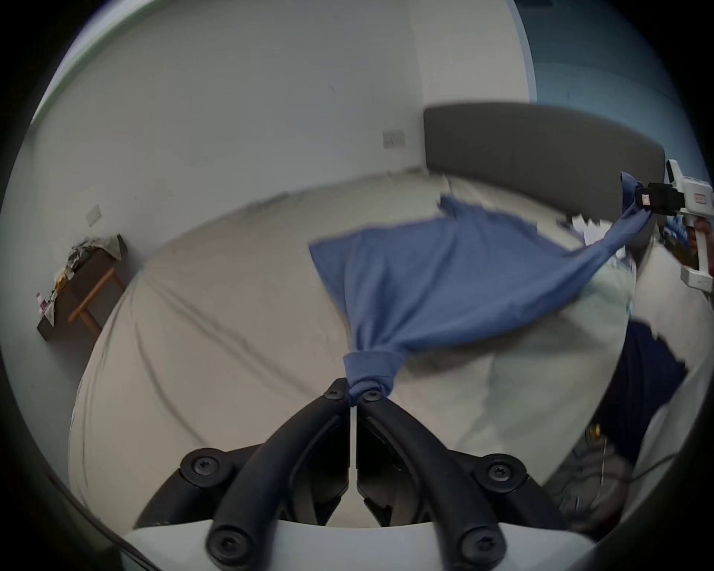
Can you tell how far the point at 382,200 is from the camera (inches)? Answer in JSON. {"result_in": 33.2}
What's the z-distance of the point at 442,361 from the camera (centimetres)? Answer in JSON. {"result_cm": 26.3}
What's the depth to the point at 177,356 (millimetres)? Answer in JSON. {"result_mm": 310}
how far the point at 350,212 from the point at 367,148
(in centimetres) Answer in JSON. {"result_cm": 79.5}
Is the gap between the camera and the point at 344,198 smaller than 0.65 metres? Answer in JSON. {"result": false}
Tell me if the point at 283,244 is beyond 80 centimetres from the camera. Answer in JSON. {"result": false}
